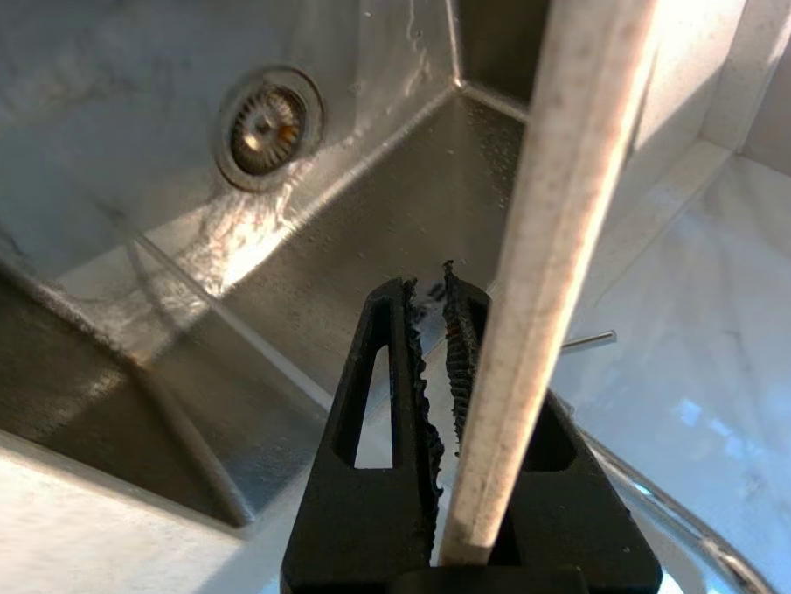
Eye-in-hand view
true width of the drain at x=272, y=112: 12 cm
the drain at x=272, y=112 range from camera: 50 cm
